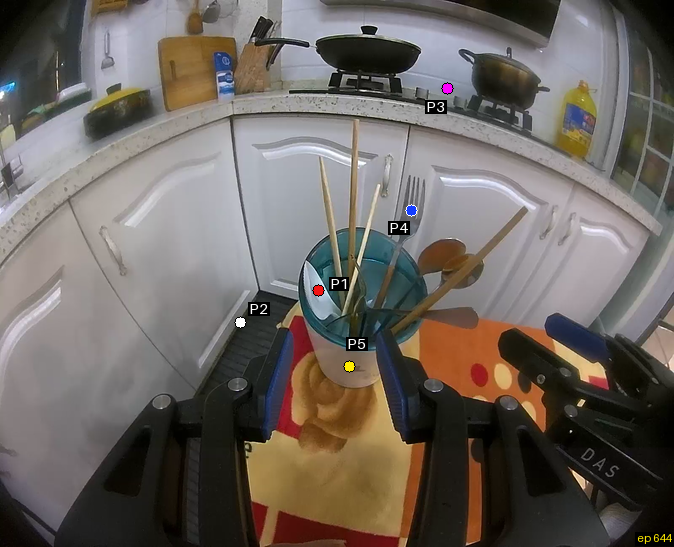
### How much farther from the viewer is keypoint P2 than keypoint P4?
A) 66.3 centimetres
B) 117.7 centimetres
A) 66.3 centimetres

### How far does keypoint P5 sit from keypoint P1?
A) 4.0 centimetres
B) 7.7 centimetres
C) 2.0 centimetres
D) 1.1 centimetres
B) 7.7 centimetres

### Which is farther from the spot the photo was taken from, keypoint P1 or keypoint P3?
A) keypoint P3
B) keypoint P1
A) keypoint P3

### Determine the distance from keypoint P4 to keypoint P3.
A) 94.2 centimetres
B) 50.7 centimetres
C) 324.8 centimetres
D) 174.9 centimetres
A) 94.2 centimetres

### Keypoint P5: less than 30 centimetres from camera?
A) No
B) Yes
B) Yes

